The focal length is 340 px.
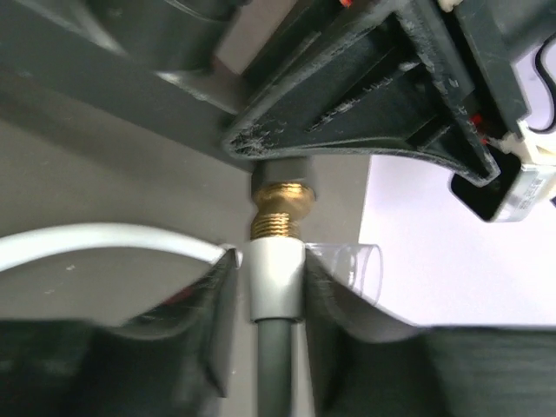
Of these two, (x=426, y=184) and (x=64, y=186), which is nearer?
(x=64, y=186)

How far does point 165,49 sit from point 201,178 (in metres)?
0.165

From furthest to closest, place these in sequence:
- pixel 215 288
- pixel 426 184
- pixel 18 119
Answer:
pixel 426 184 > pixel 18 119 > pixel 215 288

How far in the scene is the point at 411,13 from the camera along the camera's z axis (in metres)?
0.102

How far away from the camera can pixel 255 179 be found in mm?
147

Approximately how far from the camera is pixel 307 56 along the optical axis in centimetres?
11.4

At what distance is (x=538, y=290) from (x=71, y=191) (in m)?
0.626

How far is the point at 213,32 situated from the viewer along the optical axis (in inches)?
4.62

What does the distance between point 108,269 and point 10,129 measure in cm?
9.2

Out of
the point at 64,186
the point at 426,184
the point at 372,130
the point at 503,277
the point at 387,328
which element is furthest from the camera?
the point at 426,184

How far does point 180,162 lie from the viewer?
25.4 cm

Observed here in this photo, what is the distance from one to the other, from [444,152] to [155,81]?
0.121 m

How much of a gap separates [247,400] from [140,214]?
0.239 metres

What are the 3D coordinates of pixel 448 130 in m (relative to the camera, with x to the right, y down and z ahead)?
(0.071, -0.034, 0.141)

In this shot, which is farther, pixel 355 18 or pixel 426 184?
pixel 426 184

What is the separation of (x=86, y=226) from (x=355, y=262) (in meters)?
0.285

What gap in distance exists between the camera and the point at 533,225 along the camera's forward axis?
0.541 m

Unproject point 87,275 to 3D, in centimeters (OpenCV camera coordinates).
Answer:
(-11.2, 3.8, 19.8)

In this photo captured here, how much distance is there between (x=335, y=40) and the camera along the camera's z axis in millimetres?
108

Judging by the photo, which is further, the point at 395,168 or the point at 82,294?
the point at 395,168

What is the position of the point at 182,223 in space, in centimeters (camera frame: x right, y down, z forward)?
(-7.3, 0.9, 25.9)

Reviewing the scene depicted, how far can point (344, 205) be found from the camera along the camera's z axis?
0.561m

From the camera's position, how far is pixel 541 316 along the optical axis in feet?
1.664
